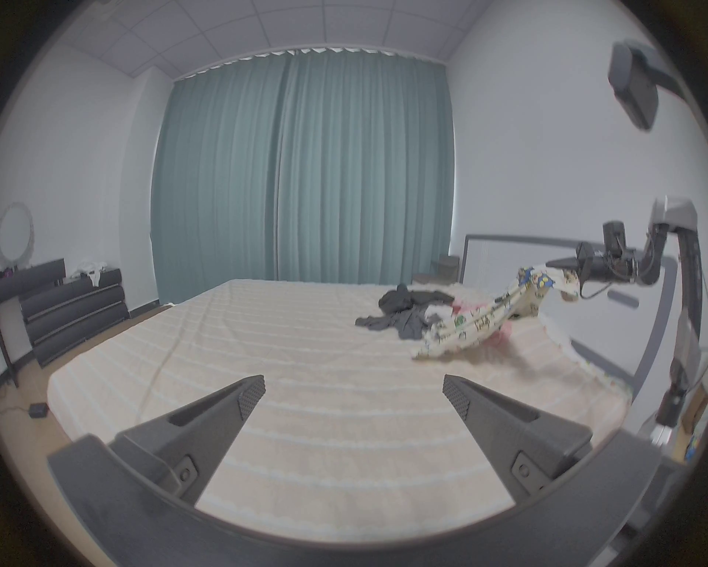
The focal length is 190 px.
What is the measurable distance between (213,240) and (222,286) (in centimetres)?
75.1

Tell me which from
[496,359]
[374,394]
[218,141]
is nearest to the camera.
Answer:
[374,394]

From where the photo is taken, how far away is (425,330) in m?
0.719

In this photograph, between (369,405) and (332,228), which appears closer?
(369,405)

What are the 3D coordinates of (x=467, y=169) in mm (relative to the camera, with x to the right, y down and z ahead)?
(1032, -1028, 1406)

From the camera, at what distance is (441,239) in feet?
5.971

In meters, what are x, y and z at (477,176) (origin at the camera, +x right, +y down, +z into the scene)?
(1.035, -0.887, 1.282)

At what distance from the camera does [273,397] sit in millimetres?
385

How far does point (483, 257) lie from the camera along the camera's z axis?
1252mm

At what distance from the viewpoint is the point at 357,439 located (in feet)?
0.989

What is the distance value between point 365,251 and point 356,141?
3.405ft

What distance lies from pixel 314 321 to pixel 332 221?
112.2 centimetres

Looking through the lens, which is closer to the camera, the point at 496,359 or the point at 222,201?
the point at 496,359

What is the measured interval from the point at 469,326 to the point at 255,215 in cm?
183.4

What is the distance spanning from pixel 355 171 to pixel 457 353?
1631 mm

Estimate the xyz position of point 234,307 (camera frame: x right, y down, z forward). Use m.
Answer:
(-0.614, 0.128, 0.888)

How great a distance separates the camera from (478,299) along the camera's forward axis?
89.1cm

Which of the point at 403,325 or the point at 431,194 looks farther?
the point at 431,194

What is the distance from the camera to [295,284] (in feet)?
4.647

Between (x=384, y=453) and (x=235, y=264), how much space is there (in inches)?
76.91

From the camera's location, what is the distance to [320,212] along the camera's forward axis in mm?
1647

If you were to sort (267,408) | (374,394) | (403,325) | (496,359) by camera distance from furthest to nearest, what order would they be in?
(403,325) → (496,359) → (374,394) → (267,408)

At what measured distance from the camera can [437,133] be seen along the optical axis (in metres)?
1.521
